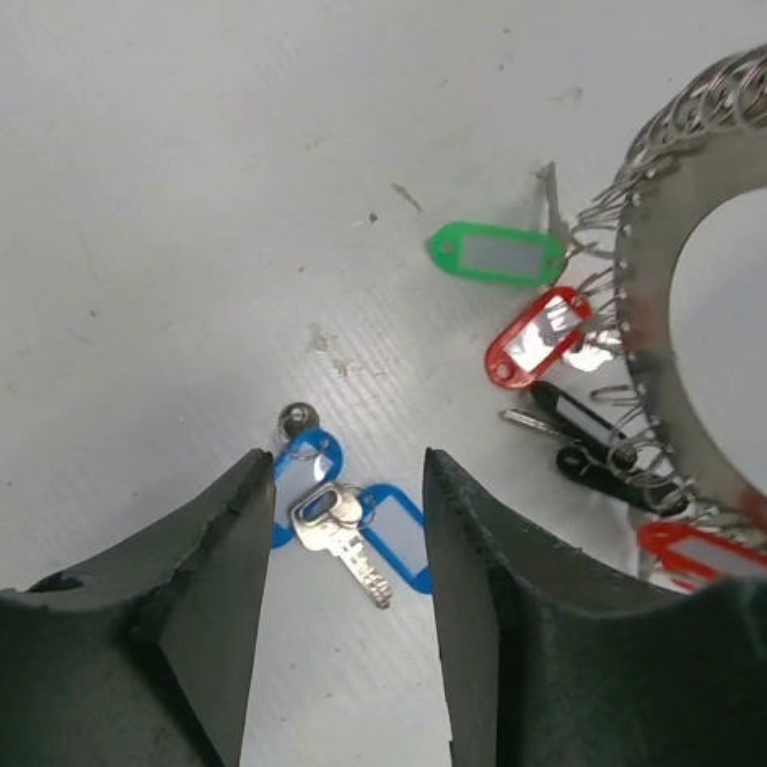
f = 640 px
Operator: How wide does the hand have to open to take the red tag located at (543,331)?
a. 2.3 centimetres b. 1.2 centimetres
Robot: a
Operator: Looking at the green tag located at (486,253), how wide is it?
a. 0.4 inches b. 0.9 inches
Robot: b
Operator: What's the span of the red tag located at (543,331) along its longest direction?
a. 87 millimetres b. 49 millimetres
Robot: b
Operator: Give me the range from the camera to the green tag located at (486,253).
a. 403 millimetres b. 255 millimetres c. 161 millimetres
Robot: b
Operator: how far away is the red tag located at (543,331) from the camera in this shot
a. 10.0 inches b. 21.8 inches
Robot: a
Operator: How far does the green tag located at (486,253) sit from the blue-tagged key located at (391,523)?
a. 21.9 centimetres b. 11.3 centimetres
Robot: b
